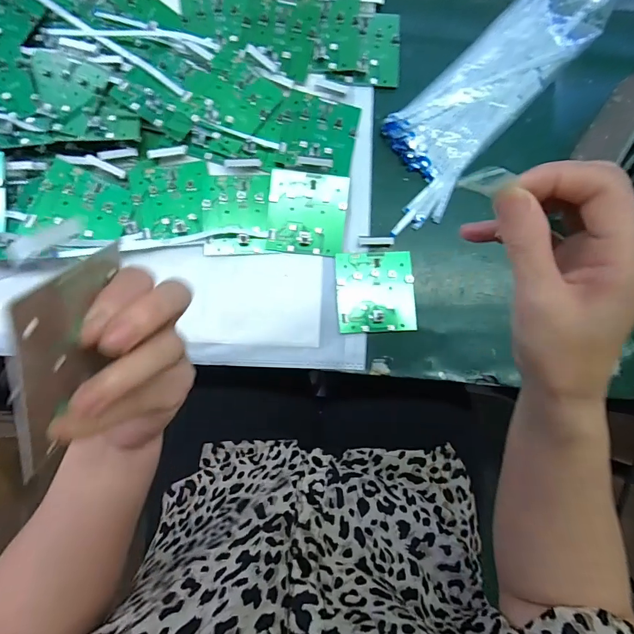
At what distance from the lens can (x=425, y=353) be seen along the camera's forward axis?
0.42 metres

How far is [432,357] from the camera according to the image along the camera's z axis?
1.359ft

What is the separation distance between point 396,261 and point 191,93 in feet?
0.85

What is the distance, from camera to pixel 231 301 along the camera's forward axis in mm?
409

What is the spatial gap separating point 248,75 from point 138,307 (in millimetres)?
330

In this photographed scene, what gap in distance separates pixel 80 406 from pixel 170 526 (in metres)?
0.30

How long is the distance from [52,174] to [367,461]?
41.8 centimetres

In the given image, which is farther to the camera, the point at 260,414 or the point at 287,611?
the point at 260,414

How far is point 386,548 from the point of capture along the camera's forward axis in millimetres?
362

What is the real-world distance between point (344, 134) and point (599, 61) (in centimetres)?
29.5

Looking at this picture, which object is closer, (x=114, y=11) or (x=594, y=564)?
(x=594, y=564)

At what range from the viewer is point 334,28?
42.8 cm

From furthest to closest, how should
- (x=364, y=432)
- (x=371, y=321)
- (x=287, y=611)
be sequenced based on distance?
(x=364, y=432)
(x=371, y=321)
(x=287, y=611)

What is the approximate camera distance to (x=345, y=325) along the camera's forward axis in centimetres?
40.5

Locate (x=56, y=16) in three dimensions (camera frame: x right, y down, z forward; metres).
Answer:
(-0.260, -0.300, 0.415)

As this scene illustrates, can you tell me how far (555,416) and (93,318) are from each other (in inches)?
9.01

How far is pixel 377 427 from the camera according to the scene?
0.55 metres

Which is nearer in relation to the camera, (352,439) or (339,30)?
(339,30)

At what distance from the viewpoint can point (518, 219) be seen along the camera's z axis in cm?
19.5

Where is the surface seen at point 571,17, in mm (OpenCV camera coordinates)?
(268, -315, 438)

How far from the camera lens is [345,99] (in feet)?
1.41

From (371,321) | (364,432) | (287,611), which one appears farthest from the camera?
(364,432)

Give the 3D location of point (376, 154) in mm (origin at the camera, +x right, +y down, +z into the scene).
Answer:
(61, -166, 427)
